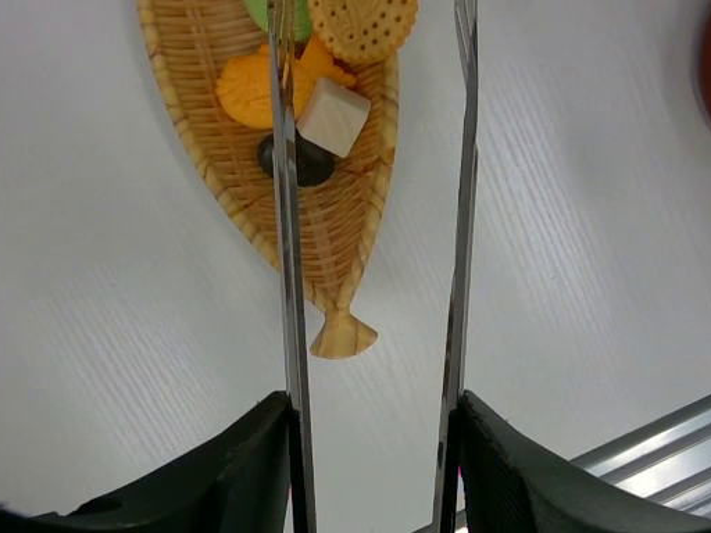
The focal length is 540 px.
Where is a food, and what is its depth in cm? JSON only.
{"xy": [363, 34], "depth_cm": 23.4}
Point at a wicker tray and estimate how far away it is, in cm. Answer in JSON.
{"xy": [192, 35], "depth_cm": 24.5}
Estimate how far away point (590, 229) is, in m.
0.300
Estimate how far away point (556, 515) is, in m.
0.068
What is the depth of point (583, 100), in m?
0.282
